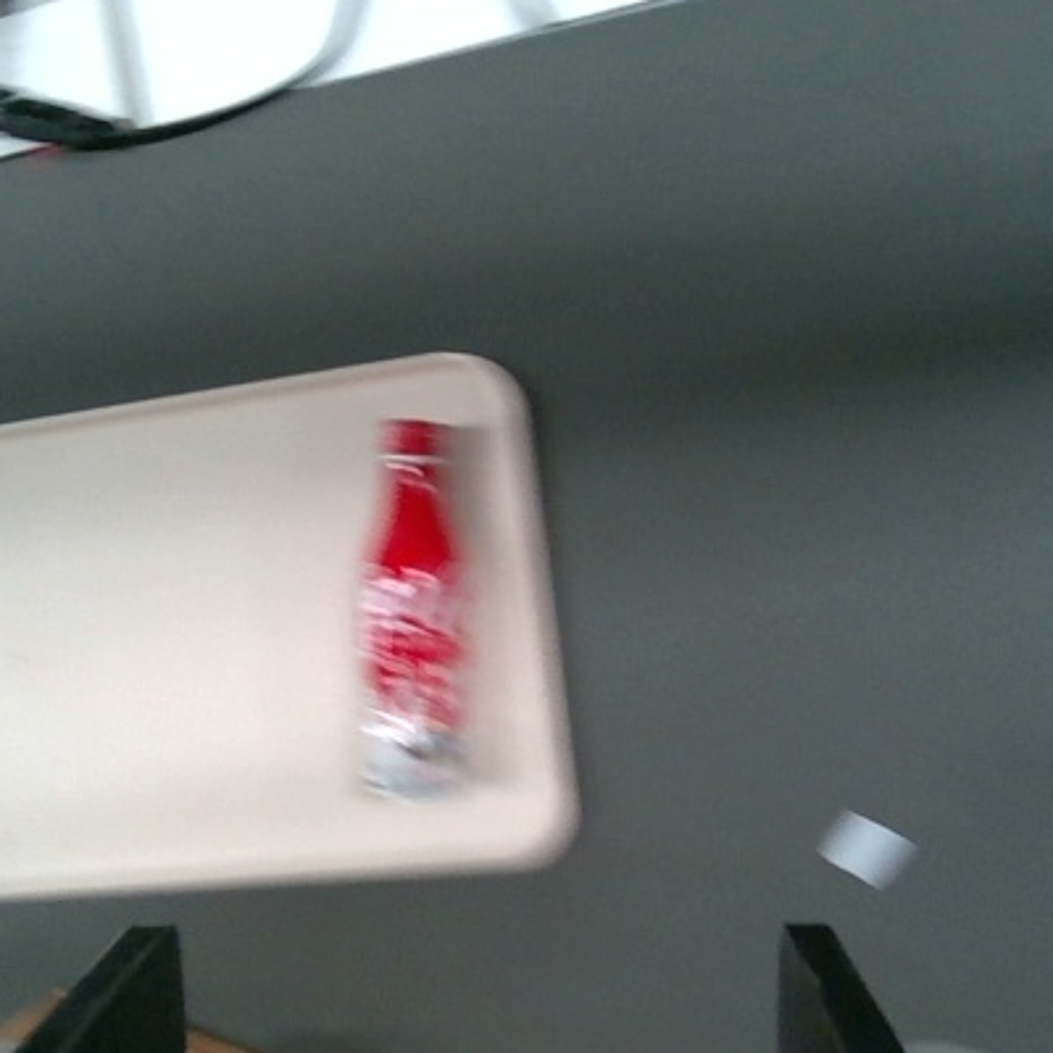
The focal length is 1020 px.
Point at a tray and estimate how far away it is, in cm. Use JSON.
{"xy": [77, 646], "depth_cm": 56.8}
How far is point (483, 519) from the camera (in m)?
0.531
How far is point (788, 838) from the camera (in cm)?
51.7
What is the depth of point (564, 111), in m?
0.511
